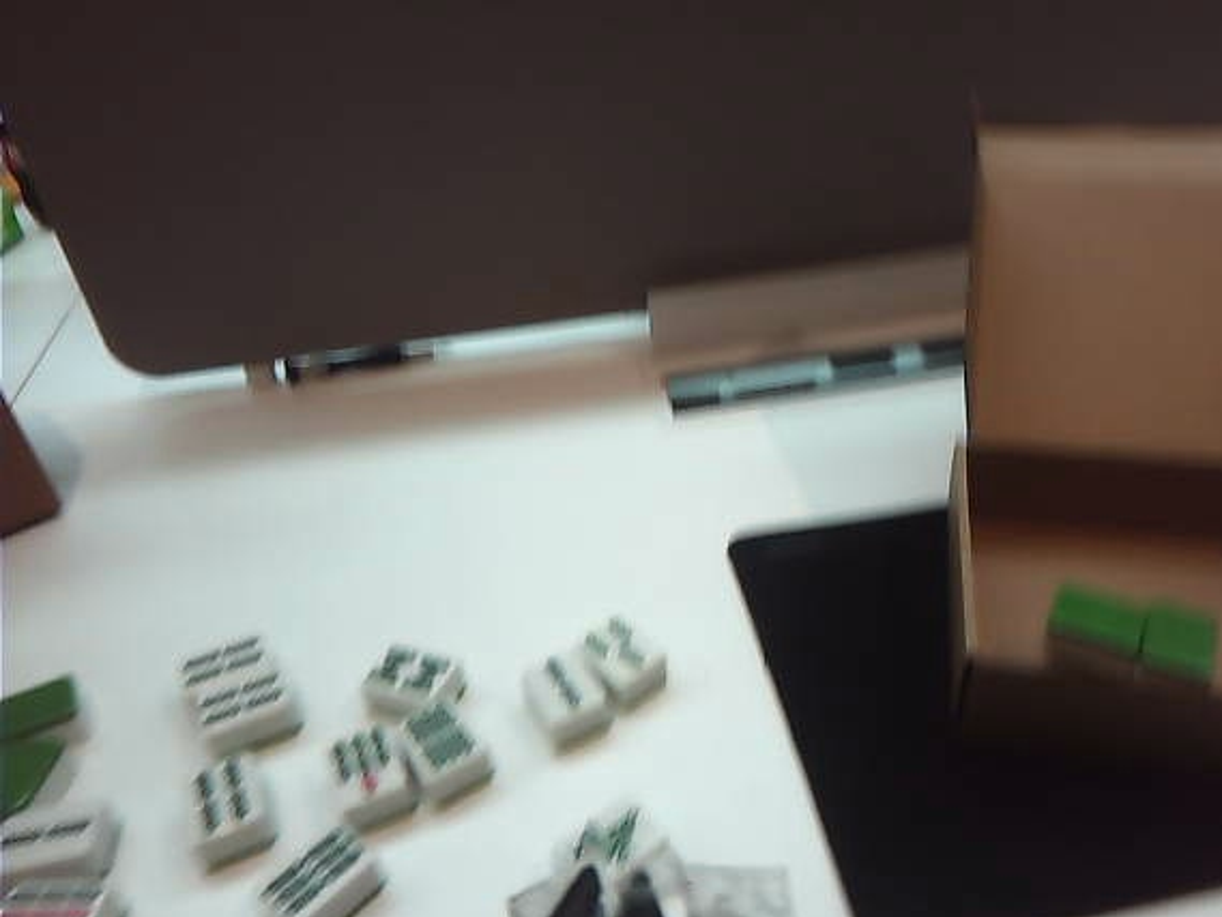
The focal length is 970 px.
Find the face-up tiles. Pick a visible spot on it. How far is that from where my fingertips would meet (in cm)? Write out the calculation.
Where the fingertips would meet: pixel (610, 909), depth ≈ 9.5 cm
Face-up tiles: pixel (445, 746), depth ≈ 48.1 cm
Forward = object depth - fingertip depth = 48.1 - 9.5 = 38.6 cm
Right of the fingertips ≈ -11.9 cm
Down from the fingertips ≈ 7.4 cm
Total distance = √(forward² + right² + down²) = √(38.6² + (-11.9)² + 7.4²) = 41.1 cm
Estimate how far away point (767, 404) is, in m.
0.768
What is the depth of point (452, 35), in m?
0.685
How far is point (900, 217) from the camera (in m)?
0.840
